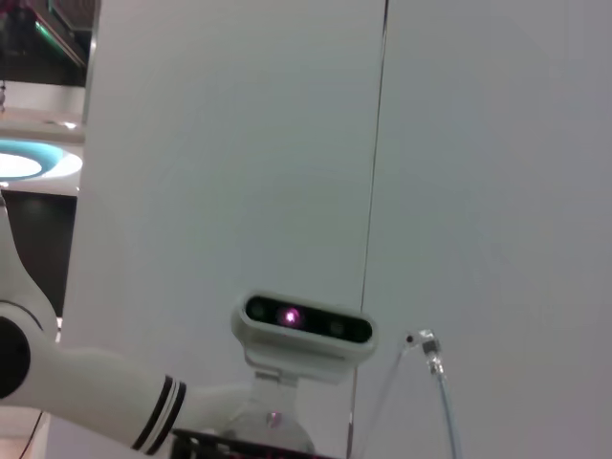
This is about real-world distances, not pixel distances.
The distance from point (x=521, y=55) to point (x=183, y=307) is 24 inches.
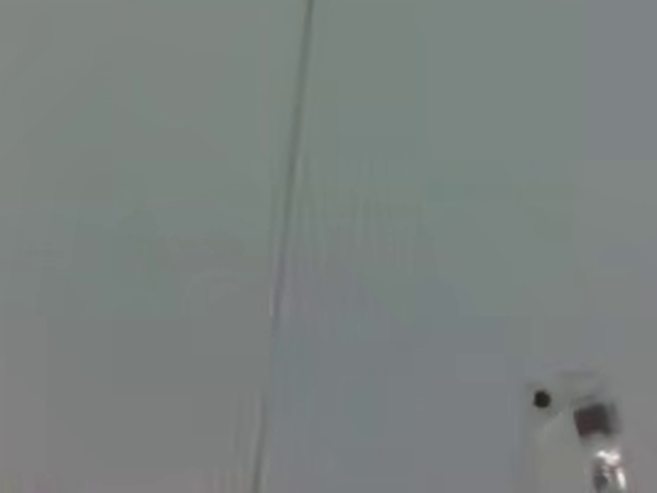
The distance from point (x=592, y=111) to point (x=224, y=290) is 8 inches.
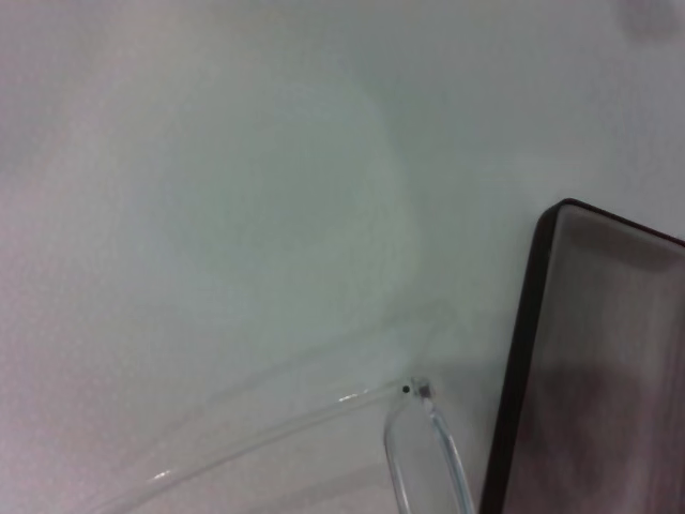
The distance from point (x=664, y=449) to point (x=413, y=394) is 4 inches.
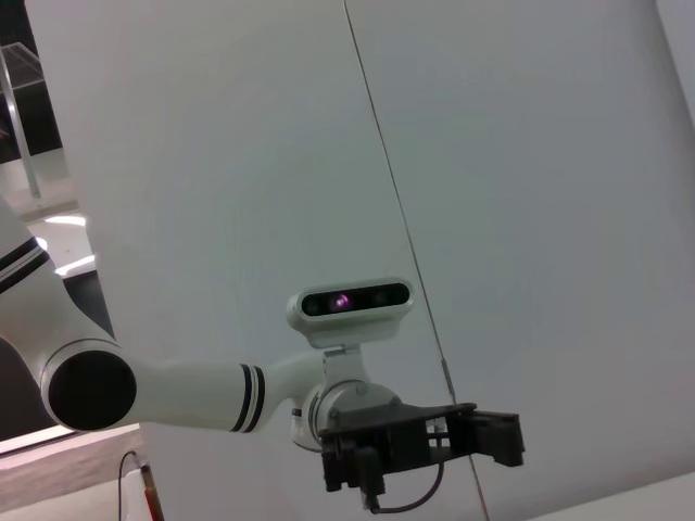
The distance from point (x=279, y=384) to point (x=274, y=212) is 13 inches.
